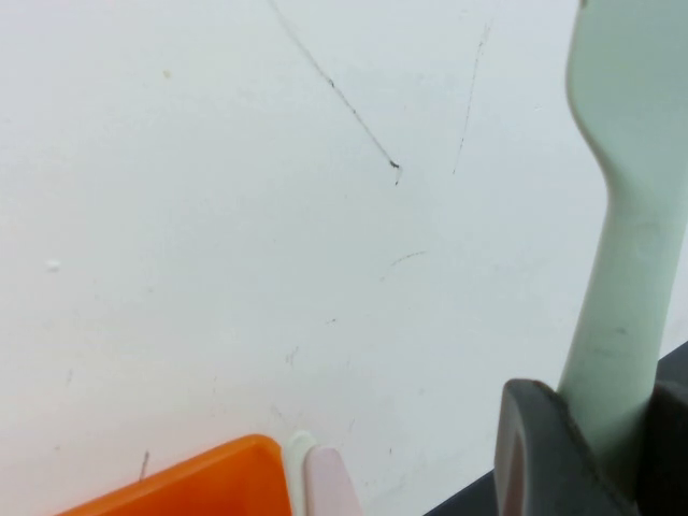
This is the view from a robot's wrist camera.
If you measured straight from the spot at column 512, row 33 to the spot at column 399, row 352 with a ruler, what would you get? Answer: 0.153m.
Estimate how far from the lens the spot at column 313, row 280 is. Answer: 0.261m.
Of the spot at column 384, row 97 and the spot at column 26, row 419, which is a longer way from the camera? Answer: The spot at column 384, row 97.
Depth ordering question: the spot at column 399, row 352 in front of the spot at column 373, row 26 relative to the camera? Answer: No.
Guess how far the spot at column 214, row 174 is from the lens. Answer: 0.214m.
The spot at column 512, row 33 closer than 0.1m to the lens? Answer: No.
